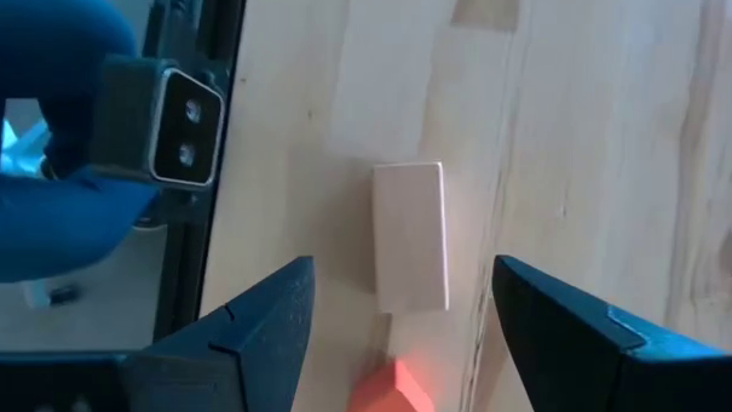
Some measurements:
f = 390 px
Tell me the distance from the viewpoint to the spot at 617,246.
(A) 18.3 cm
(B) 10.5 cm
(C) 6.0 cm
(A) 18.3 cm
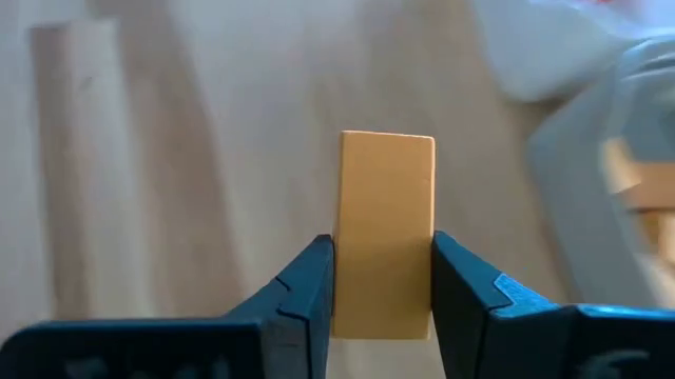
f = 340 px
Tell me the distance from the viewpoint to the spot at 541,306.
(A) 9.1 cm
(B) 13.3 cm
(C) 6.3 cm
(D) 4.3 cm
(C) 6.3 cm
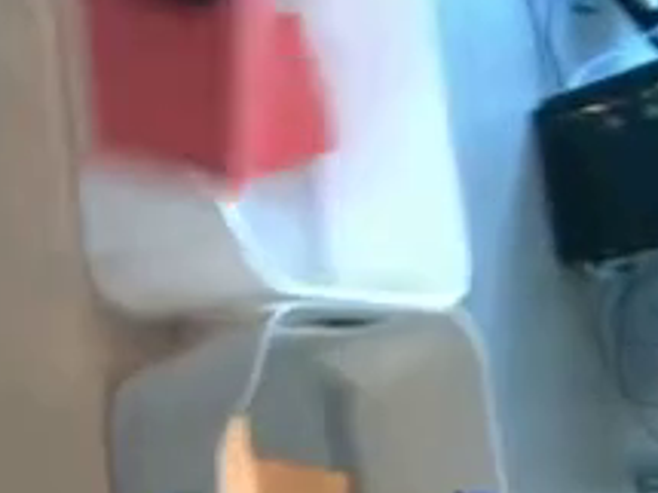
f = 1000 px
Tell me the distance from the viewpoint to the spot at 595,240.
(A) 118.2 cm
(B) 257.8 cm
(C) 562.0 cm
(B) 257.8 cm
